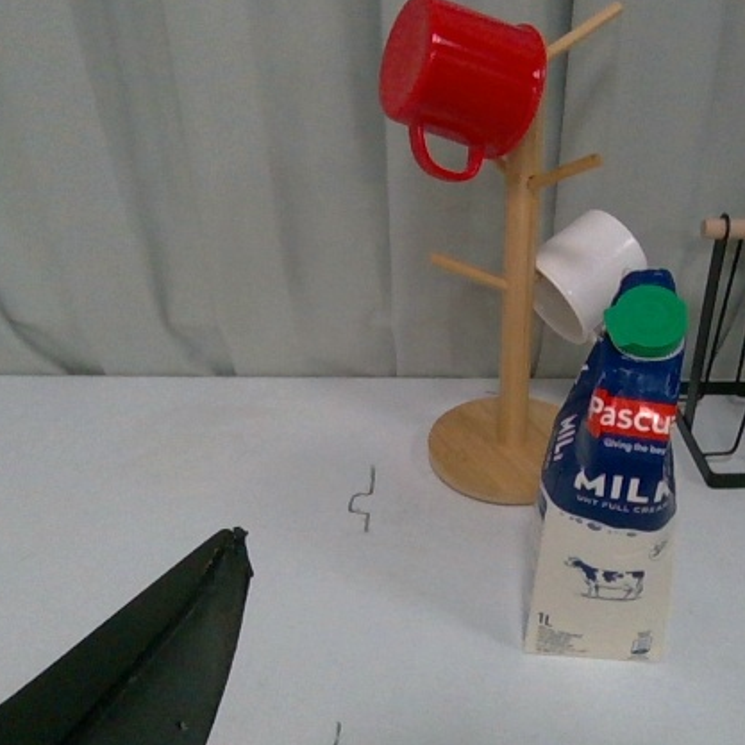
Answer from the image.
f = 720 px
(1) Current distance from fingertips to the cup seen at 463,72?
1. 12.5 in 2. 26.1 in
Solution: 1.
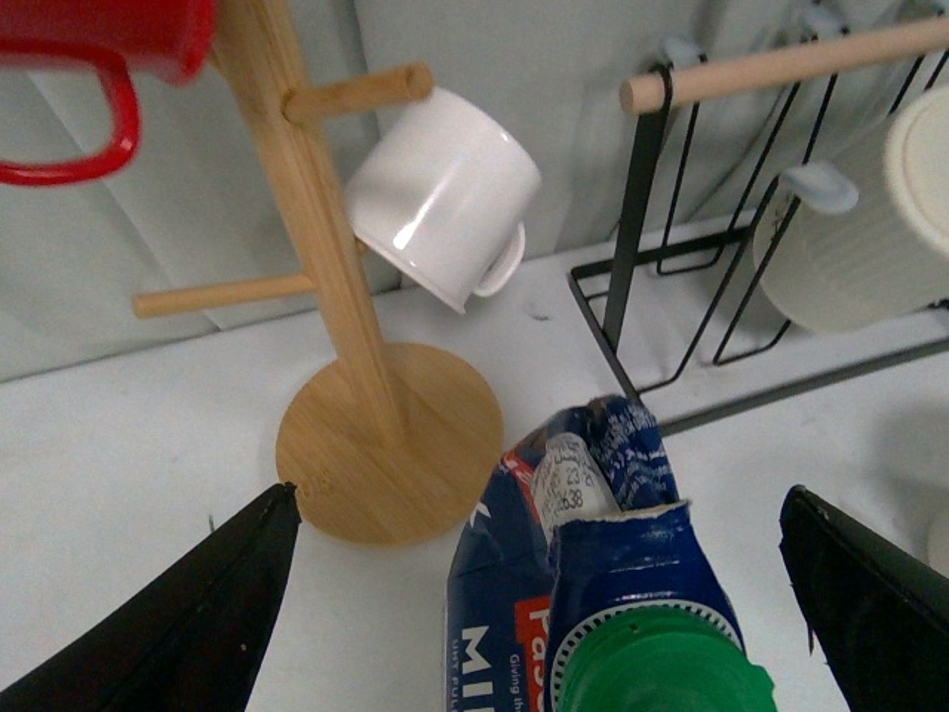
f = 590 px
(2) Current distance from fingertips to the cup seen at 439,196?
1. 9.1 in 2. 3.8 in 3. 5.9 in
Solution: 3.
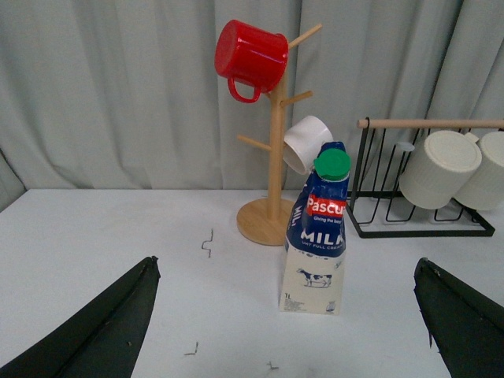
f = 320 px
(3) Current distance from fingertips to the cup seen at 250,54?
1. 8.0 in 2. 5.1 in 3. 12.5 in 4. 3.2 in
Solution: 3.
